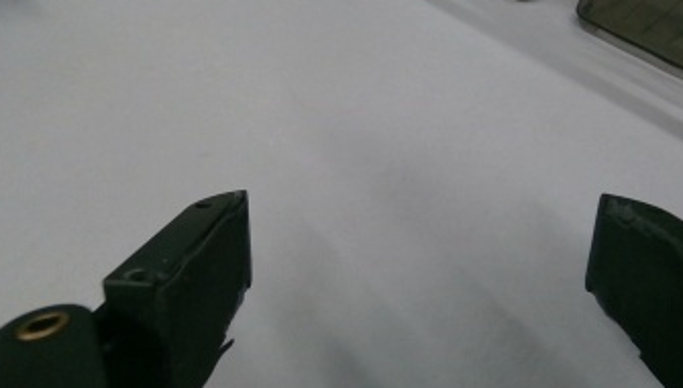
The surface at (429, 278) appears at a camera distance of 12.7 cm.
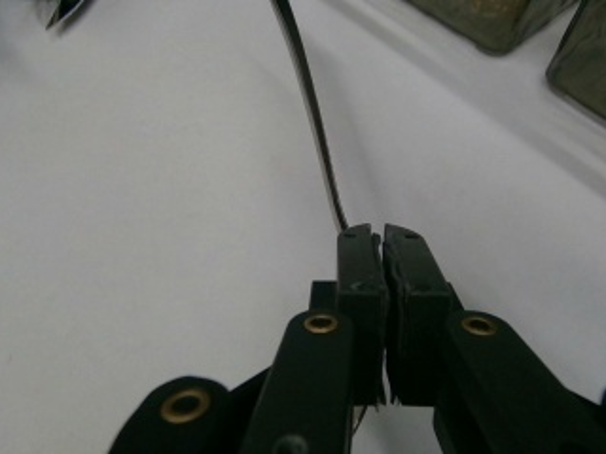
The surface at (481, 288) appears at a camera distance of 13.9 cm.
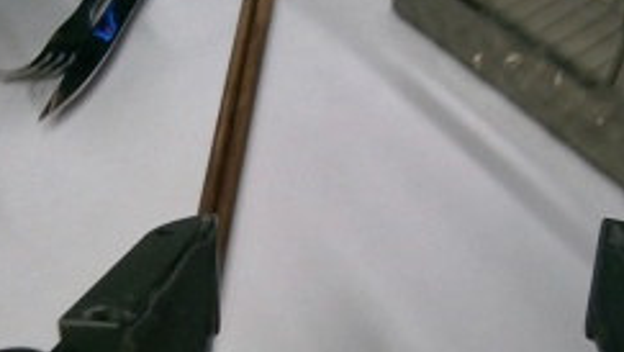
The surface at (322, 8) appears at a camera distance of 26.8 cm.
